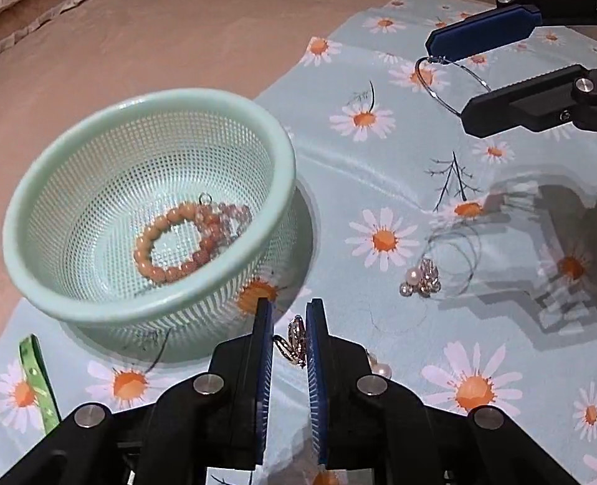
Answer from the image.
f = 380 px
| camera-to-daisy-print cloth at 524,308 distance | 23.0 cm |
| closer to viewer the spot at 561,135 vs the spot at 402,454 | the spot at 402,454 |
| the spot at 136,144 depth (from camera) | 31.4 cm |
| the spot at 348,120 behind the spot at 432,197 (depth) | 5.4 cm |
| the spot at 198,279 vs the spot at 245,136 nearer | the spot at 198,279 |
| direct distance the daisy-print cloth at 524,308–the spot at 348,120 | 23.4 cm |
| the spot at 561,135–the spot at 402,454 distance | 39.2 cm |
